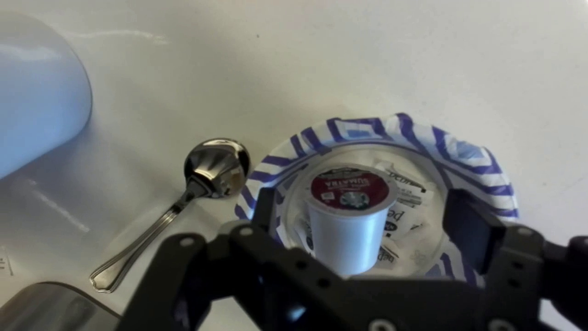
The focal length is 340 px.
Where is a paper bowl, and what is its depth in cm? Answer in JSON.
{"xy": [478, 161], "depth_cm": 15.3}
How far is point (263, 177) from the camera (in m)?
0.17
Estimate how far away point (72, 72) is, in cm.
18.0
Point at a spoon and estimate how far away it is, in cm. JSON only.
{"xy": [216, 170], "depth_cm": 19.2}
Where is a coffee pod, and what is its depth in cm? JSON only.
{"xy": [348, 234], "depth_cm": 16.8}
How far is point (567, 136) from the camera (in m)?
0.19
